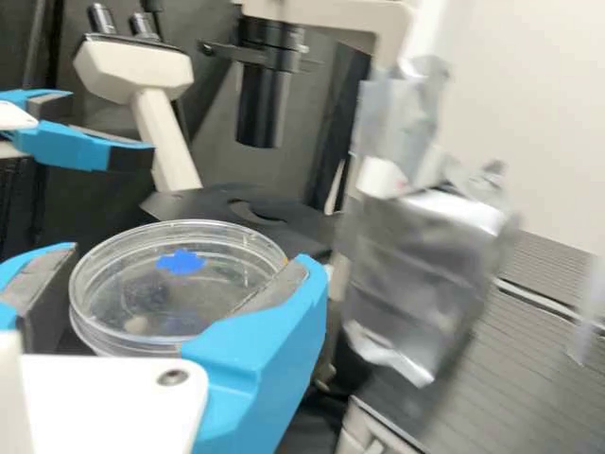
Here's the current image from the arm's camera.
more distant of the spot at pixel (153, 126) / the spot at pixel (7, 111) = spot at pixel (153, 126)
lens-to-spot at pixel (467, 414) distance (centimeters) = 27.5
camera depth of the spot at pixel (229, 34) (centimeters) = 102.0
lens-to-spot at pixel (489, 270) distance (centimeters) = 28.5
camera depth of the spot at pixel (108, 69) (centimeters) = 47.6
the spot at pixel (89, 78) distance from lens (centimeters) = 48.7
Distance (the spot at pixel (489, 270), the spot at pixel (153, 126)) (centimeters) = 40.6
